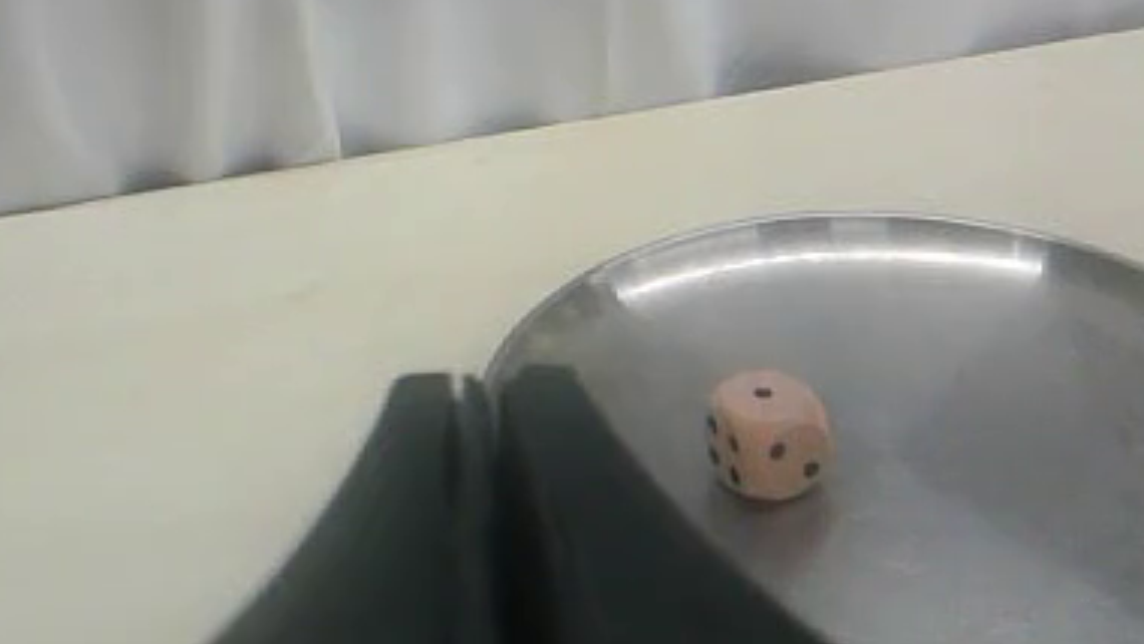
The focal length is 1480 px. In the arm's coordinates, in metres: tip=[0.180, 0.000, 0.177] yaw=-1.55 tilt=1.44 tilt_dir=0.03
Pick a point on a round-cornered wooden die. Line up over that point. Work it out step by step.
Round-cornered wooden die: pixel (772, 443)
Spot straight below the gripper: below the image
Error right in the image ≈ 0.072 m
Error up in the image ≈ 0.245 m
Image right, in the arm's axes = (cos(yaw), sin(yaw)) = (cos(-1.55), sin(-1.55)) = (0.021, -1.000)
Image up, in the arm's axes = (-sin(yaw), cos(yaw)) = (1.000, 0.021)
Move = error right · image right + error up · image up = 0.072 · (0.021, -1.000) + 0.245 · (1.000, 0.021) = (0.247, -0.067) m
New position = tip + move = (0.180, 0.000) + (0.247, -0.067) = (0.427, -0.067) m
Distance to move = √(0.247² + (-0.067)²) = 0.256 m
Lined up before the move (within 0.02 m)? 0.256 ≥ 0.02, so no
